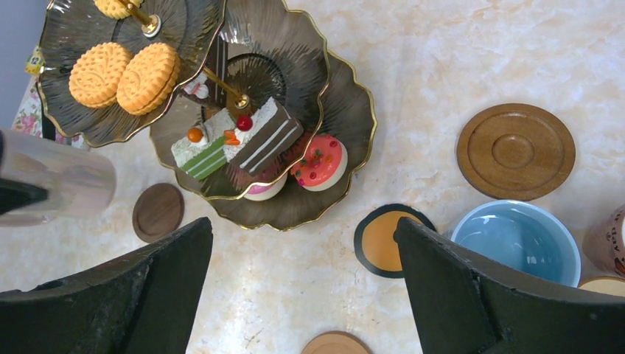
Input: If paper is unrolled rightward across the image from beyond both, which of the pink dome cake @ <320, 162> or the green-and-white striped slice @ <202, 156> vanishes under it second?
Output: the pink dome cake
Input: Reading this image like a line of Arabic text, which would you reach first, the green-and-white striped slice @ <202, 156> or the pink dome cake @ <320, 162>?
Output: the pink dome cake
